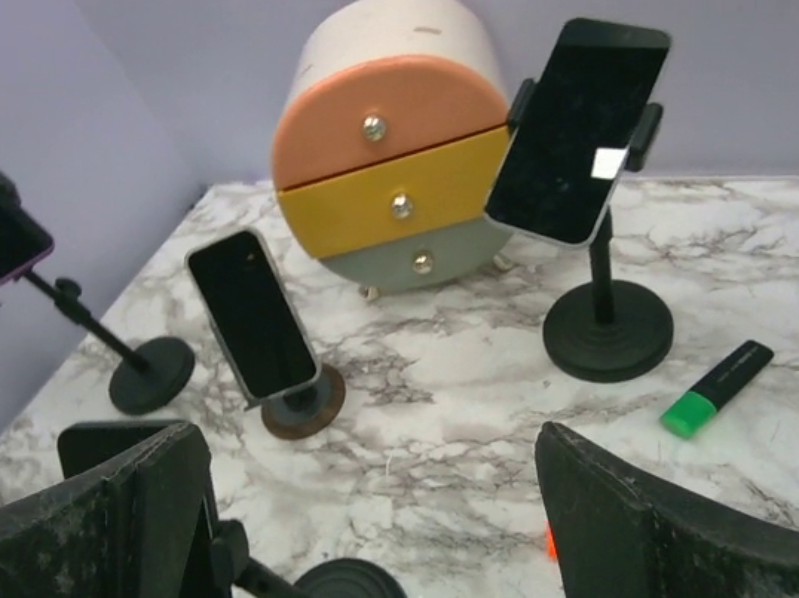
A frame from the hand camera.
Prompt: If each half of the frame held a separate inventory, which half's inventory, left or right, would contain the green marker at (740, 367)?
Response: right

Prompt: To get the green marker at (740, 367) sliding away from the phone at (562, 166), which side of it do I hit, right or left, camera view?
Response: left

Prompt: For someone behind the camera facing the same way, is the black clamp stand at (609, 330) on their left-hand side?
Response: no

